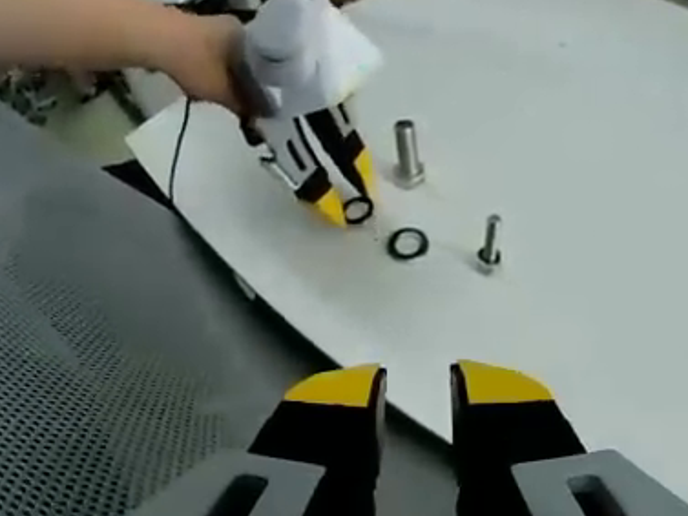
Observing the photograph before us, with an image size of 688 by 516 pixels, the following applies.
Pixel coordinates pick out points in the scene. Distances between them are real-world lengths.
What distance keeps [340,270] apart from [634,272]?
0.25 metres

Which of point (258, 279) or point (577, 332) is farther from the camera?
point (258, 279)

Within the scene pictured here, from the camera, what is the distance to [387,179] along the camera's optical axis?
38.3 centimetres

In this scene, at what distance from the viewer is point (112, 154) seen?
223.6 cm

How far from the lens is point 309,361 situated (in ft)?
0.99

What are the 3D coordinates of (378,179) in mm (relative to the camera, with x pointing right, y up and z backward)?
(35, 79, -386)

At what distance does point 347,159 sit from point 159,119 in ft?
1.45

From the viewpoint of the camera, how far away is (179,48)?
0.706 feet

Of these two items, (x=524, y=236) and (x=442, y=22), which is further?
(x=442, y=22)

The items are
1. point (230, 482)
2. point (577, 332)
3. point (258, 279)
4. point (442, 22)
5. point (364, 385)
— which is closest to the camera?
point (230, 482)

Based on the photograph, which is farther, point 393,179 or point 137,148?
point 137,148

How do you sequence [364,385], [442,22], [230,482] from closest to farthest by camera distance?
[230,482], [364,385], [442,22]

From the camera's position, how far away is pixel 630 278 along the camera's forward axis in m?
0.26

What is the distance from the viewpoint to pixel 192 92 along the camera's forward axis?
0.776ft

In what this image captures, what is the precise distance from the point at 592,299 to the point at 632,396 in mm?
87

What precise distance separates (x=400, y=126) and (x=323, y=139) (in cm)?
7.0

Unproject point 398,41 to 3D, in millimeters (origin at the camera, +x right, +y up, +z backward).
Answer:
(86, 365, -575)

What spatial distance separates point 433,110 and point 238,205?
258mm

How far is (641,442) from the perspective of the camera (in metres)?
0.19

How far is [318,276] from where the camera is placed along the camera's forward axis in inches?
13.05

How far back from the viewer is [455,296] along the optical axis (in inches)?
11.53

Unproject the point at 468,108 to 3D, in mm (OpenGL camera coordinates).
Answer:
(150, 181, -428)

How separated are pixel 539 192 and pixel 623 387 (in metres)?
0.20
